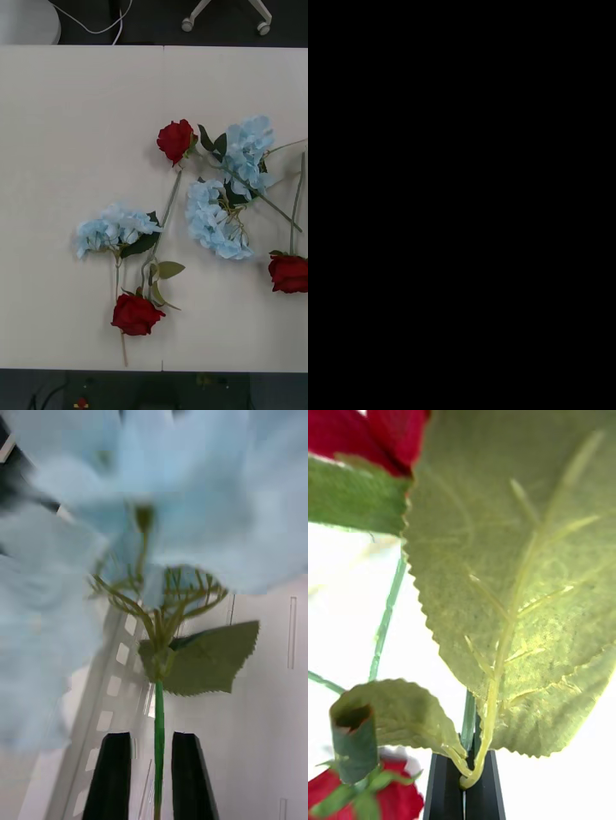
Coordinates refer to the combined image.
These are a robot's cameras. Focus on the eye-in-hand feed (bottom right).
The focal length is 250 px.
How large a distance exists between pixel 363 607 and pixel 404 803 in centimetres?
16.2

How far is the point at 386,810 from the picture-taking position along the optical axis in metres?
0.19

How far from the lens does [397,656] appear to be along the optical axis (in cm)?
18.0

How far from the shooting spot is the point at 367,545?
14.9 centimetres

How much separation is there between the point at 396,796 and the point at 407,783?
0.01 m

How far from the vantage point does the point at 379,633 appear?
17.4 centimetres

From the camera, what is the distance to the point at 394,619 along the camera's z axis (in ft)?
0.55

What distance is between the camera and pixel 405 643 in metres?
0.17

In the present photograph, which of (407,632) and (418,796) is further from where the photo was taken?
(418,796)

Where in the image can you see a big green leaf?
(519, 583)

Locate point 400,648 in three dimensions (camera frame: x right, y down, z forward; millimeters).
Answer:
(-40, 23, 176)

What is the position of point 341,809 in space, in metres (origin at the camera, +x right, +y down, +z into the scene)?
(-0.087, 0.145, 0.185)

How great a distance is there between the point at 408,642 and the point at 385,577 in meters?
0.05

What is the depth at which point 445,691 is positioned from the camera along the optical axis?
187mm

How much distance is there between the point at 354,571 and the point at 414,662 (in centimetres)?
7.3

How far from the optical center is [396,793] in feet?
0.66

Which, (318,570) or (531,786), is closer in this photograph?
(318,570)

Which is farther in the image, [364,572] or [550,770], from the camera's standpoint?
[550,770]
